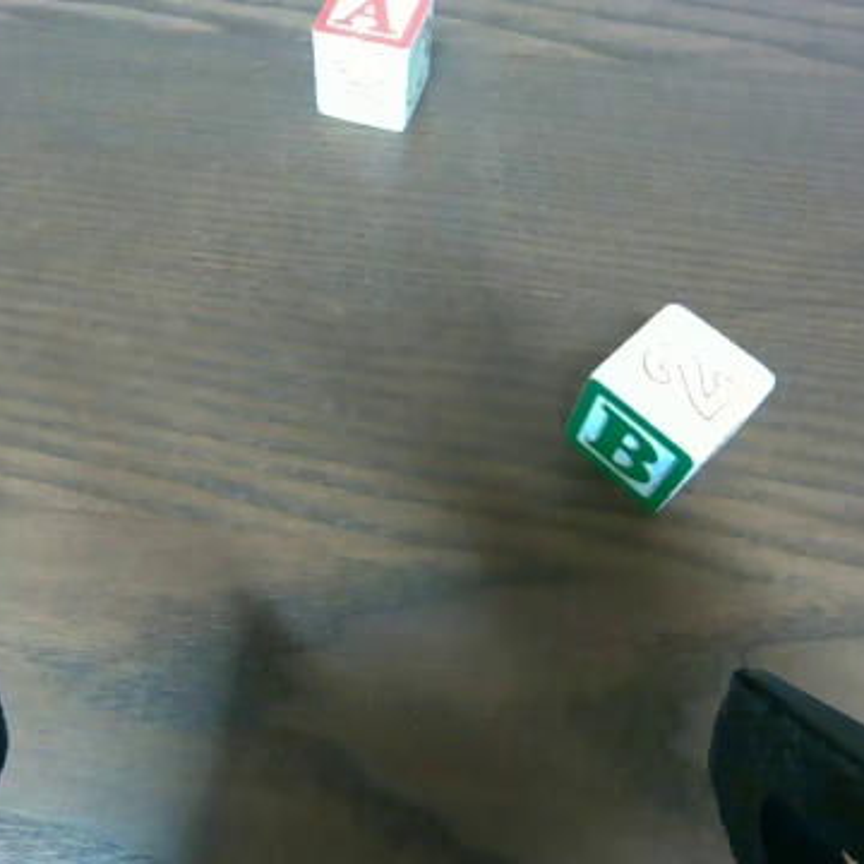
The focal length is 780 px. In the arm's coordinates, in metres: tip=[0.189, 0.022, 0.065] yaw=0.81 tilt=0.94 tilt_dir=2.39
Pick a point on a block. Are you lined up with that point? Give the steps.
Block: at (673, 394)
Where the gripper would land if it went straight down: (349, 767)
Error right in the picture ≈ 0.071 m
Error up in the picture ≈ 0.073 m
Picture right, in the arm's axes = (cos(yaw), sin(yaw)) = (cos(0.81), sin(0.81)) = (0.689, 0.724)
Picture up, in the arm's axes = (-sin(yaw), cos(yaw)) = (-0.724, 0.689)
Move = error right × picture right + error up × picture up = 0.071 × (0.689, 0.724) + 0.073 × (-0.724, 0.689) = (-0.004, 0.102) m
Target = tip + move = (0.189, 0.022) + (-0.004, 0.102) = (0.185, 0.124) m
Distance to move = √((-0.004)² + 0.102²) = 0.102 m
Lined up (within 0.02 m)? 0.102 ≥ 0.02, so no
